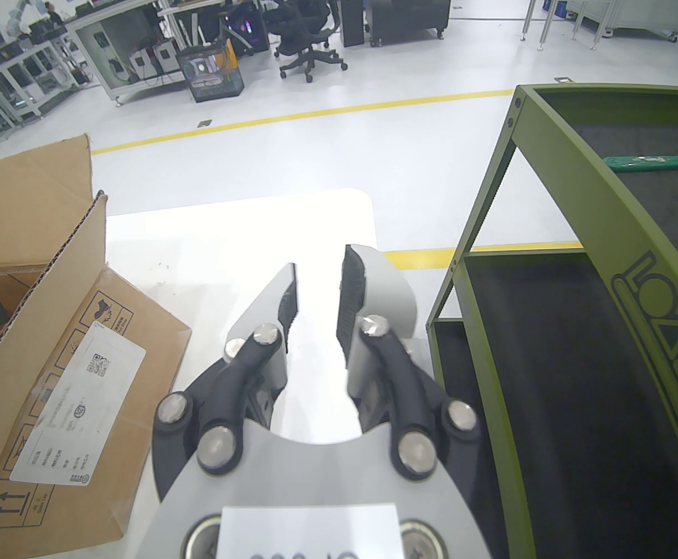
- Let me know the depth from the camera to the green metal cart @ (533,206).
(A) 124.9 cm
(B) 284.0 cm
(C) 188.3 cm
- (A) 124.9 cm
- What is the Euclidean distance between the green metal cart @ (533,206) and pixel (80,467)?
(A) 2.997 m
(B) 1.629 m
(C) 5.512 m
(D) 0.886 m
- (B) 1.629 m
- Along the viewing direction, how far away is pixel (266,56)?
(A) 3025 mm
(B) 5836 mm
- (A) 3025 mm
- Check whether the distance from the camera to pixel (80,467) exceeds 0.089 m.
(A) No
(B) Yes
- (B) Yes
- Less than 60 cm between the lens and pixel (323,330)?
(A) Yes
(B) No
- (A) Yes
